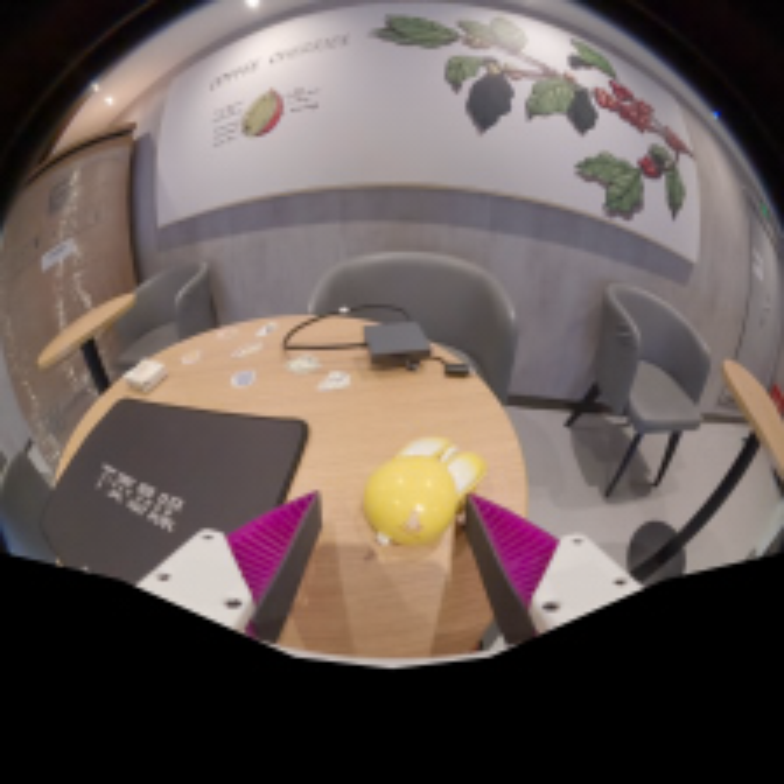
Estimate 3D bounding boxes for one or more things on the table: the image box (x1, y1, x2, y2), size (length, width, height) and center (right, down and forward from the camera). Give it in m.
1. yellow bunny toy: [364, 438, 486, 546], [0.081, 0.055, 0.044], [0.021, 0.066, 0.194] m

